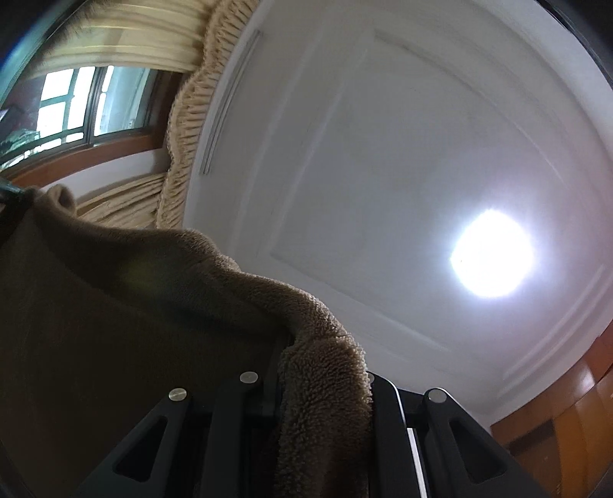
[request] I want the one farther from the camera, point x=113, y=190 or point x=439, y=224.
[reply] Point x=439, y=224.
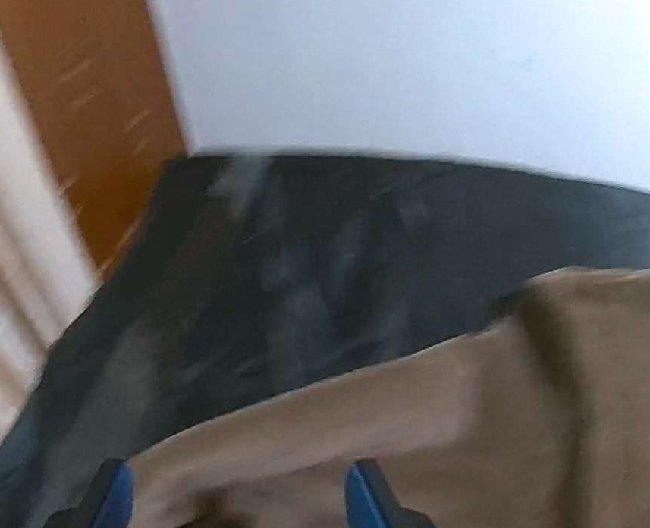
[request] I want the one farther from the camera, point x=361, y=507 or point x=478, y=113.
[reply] Point x=478, y=113.
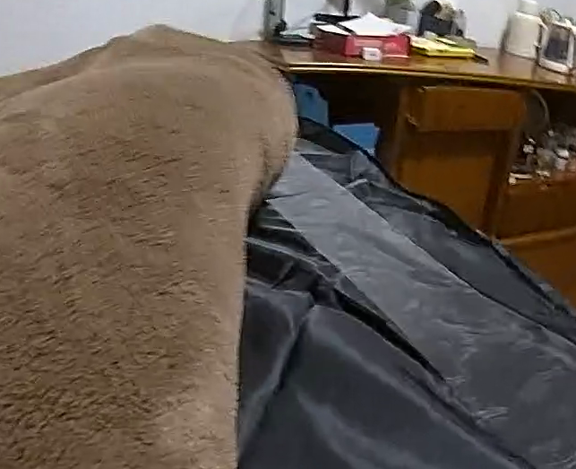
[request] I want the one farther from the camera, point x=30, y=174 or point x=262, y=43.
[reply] Point x=262, y=43.
